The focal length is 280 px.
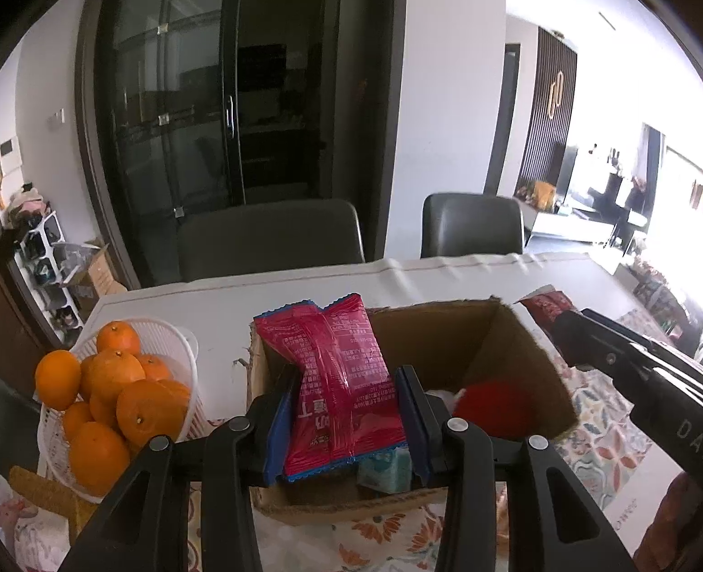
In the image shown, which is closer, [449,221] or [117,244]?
[449,221]

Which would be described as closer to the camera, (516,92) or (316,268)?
(316,268)

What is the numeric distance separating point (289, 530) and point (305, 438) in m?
0.211

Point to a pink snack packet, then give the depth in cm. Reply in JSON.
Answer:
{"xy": [337, 379], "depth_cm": 10.0}

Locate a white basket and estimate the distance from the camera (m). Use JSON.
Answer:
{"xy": [179, 343], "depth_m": 0.286}

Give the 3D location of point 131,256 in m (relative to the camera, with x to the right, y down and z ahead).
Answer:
(-1.287, -0.195, 1.262)

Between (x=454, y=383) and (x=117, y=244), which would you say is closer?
(x=454, y=383)

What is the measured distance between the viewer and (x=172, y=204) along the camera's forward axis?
3.908ft

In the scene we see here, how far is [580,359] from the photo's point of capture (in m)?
0.090

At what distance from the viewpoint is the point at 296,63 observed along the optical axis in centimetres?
215.6

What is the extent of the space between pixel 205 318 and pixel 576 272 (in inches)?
36.27

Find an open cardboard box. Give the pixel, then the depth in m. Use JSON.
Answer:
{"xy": [519, 343], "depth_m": 0.224}

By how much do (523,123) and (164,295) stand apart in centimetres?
304.6

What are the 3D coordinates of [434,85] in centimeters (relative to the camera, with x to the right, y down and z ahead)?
(39.6, -96.3, 103.7)

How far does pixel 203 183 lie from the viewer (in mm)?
1182

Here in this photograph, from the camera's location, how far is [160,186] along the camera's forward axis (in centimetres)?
111.6

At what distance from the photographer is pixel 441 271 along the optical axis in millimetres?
556

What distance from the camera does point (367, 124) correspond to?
4.309 feet

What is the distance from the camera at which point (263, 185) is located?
2886mm

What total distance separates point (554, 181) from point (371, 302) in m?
3.183
